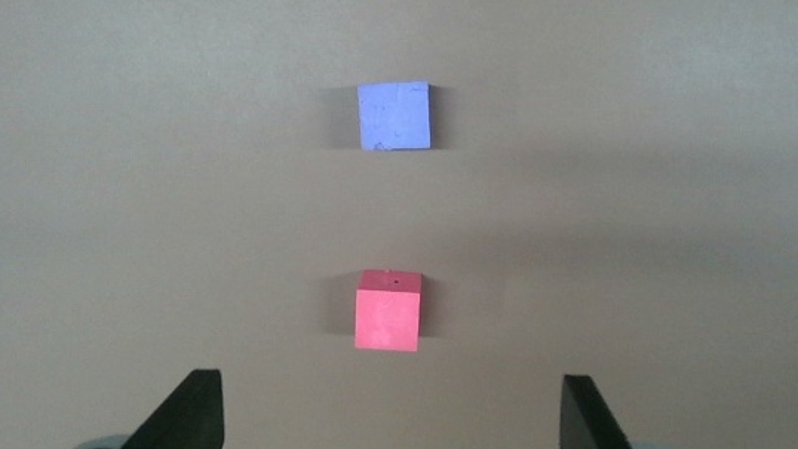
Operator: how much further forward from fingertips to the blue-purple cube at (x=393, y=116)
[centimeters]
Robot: approximately 35.5 cm
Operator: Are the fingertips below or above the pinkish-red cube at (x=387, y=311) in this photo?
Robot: below
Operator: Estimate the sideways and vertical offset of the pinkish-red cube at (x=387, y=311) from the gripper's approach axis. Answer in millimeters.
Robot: left 29 mm and down 85 mm
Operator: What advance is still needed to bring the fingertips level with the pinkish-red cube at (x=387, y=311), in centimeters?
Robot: approximately 37.1 cm
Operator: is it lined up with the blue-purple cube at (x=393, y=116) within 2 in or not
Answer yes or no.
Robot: no
